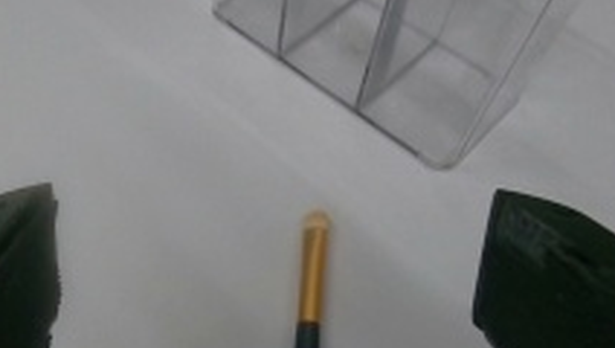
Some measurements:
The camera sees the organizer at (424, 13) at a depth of 20.8 centimetres.
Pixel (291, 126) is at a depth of 25.5 centimetres.
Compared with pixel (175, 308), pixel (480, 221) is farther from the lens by 3.5 centimetres.
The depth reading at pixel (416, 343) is 21.0 centimetres.
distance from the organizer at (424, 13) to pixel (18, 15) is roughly 17.8 centimetres
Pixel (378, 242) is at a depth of 22.9 centimetres.
